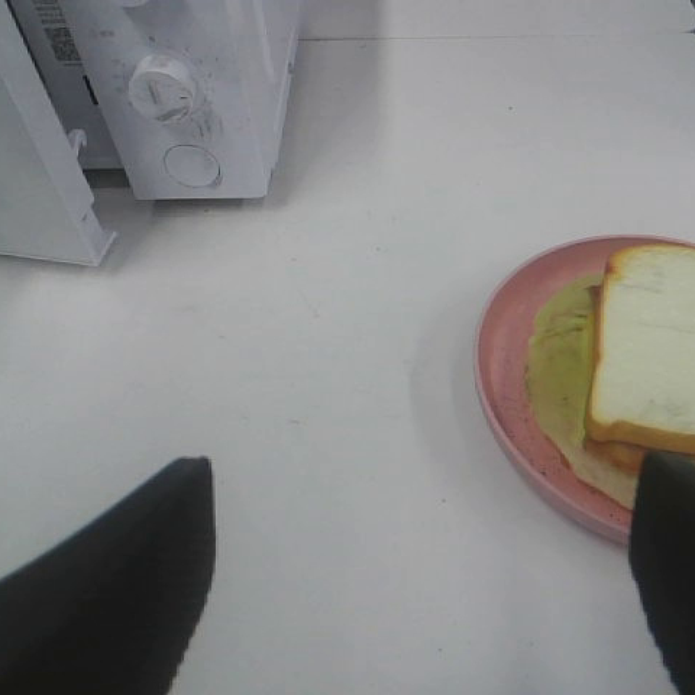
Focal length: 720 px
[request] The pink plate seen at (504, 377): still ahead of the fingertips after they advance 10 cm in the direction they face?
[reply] Yes
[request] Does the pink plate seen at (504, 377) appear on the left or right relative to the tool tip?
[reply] Right
